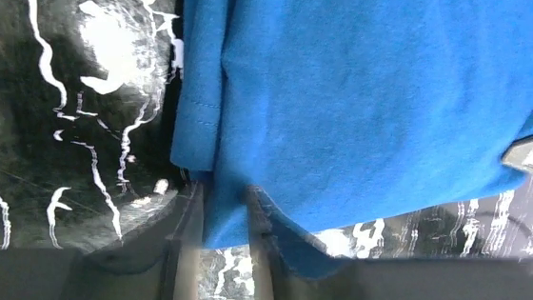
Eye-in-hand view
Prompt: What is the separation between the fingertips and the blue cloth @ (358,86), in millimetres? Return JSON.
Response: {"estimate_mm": 72}

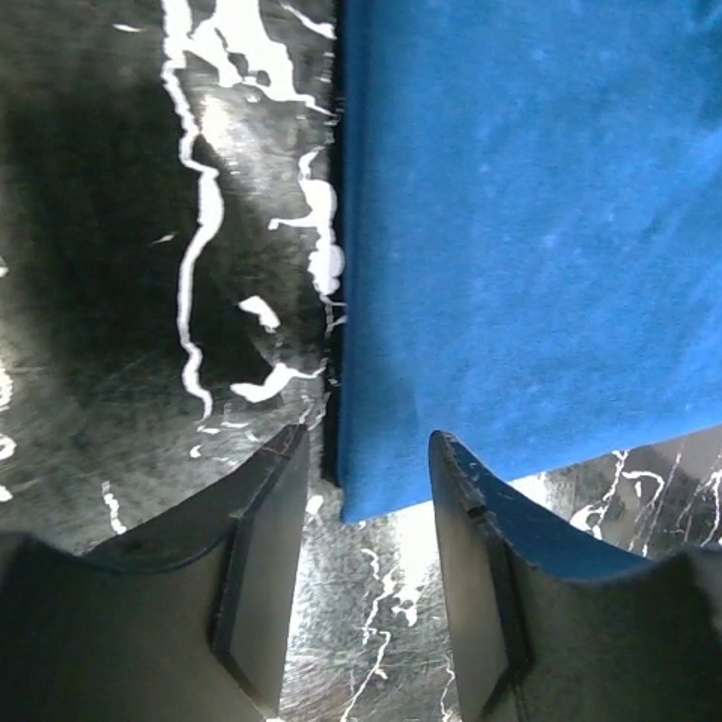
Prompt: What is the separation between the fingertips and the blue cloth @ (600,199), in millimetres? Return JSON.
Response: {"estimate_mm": 88}

